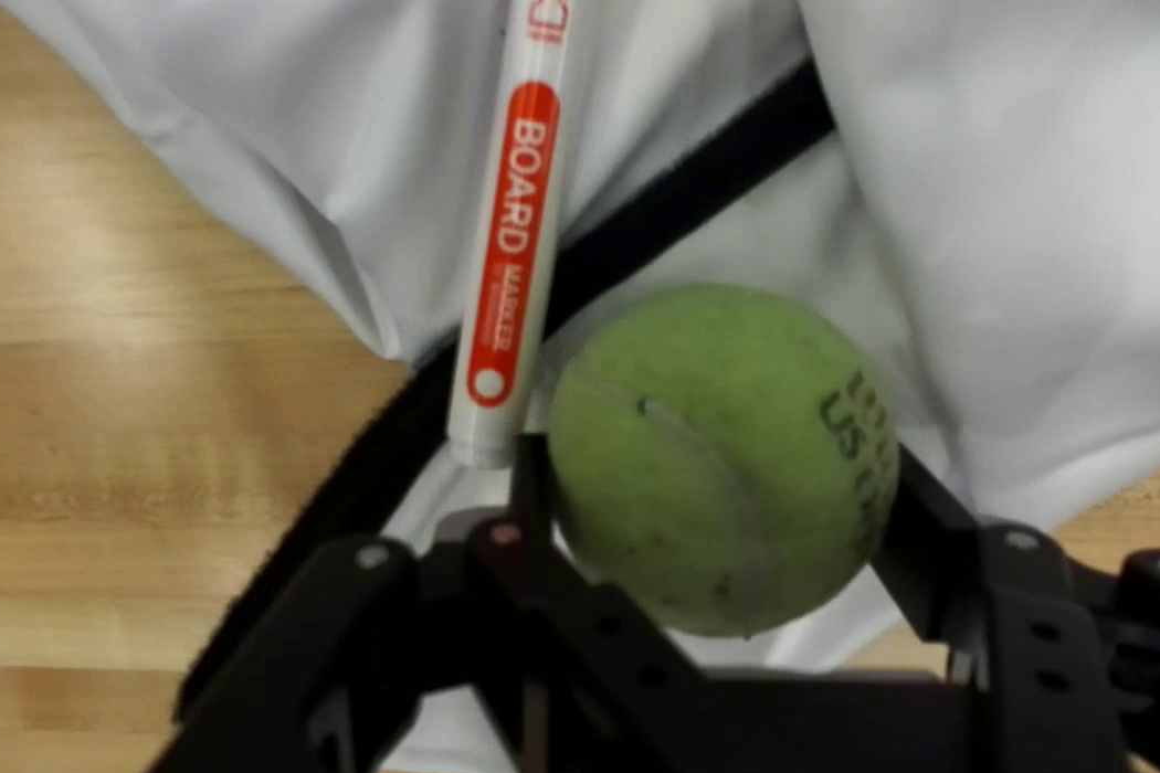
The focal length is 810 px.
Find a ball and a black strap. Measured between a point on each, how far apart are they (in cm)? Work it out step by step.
Ball: pixel (724, 435), depth ≈ 12.3 cm
Black strap: pixel (698, 191), depth ≈ 15.4 cm
Gap in the image plane ≈ 4.5 cm
Depth gap = 15.4 - 12.3 = 3.1 cm
Distance = sqrt(gap in the image plane^2 + depth gap^2) = sqrt(4.5^2 + 3.1^2) = 5.5 cm
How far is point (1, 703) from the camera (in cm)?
23.8
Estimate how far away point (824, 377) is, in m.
0.128
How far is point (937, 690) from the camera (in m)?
0.093
